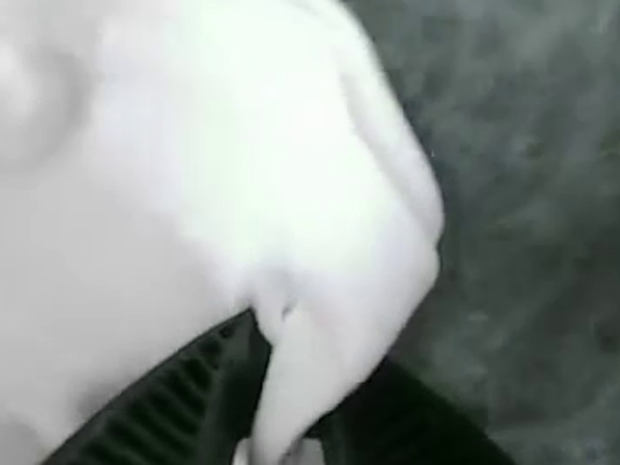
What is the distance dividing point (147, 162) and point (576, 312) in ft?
0.222

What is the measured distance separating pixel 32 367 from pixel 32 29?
0.057m

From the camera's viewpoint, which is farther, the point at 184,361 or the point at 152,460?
the point at 184,361

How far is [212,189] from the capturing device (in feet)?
0.411

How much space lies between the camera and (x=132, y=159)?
0.410ft

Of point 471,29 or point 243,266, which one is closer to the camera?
point 471,29

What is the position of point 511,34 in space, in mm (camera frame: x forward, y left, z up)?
(91, -23, 23)

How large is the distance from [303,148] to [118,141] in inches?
1.16

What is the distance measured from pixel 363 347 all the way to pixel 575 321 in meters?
0.031

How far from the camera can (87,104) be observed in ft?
0.399

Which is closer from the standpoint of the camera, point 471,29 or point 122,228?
point 471,29

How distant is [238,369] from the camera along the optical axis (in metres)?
0.124

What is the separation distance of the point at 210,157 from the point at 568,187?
53mm

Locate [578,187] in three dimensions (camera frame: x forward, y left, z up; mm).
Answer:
(100, -34, 6)

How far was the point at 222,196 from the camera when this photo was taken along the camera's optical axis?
125mm

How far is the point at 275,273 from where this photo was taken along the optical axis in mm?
128

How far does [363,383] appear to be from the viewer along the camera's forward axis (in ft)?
0.396

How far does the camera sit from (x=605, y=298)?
10.7 centimetres

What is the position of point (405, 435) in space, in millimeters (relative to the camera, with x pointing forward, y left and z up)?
(107, -13, -27)

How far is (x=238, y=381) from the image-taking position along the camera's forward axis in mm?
124

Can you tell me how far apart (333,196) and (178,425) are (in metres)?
0.039
